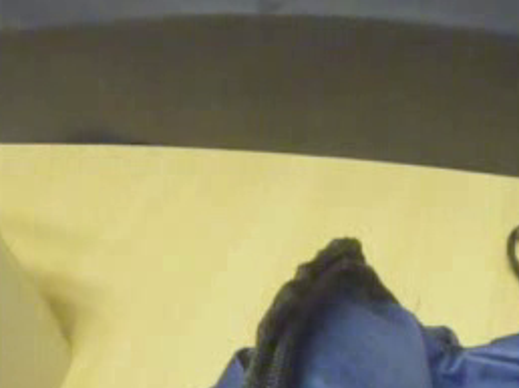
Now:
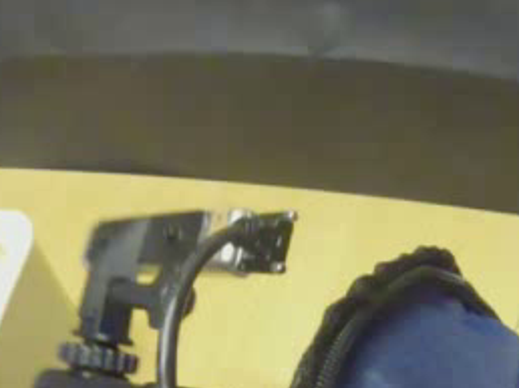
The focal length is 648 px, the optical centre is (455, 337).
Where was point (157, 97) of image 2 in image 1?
[119, 65]
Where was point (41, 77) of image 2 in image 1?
[10, 51]
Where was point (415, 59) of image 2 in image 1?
[364, 13]
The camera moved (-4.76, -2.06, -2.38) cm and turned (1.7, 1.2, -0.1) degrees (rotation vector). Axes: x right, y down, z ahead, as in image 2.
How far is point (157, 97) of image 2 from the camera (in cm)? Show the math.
Same point in image 1: (119, 65)
Lens distortion: too large to triangulate
Estimated depth ≈ 54.4 cm
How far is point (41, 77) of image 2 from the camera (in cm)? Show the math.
Same point in image 1: (10, 51)
Lens distortion: too large to triangulate
Estimated depth ≈ 52.8 cm
